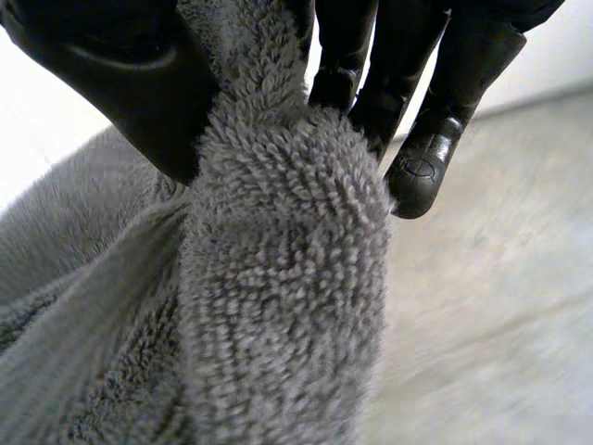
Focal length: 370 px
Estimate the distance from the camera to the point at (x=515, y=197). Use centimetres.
approximately 76.1 cm
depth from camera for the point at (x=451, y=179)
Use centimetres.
approximately 82.1 cm
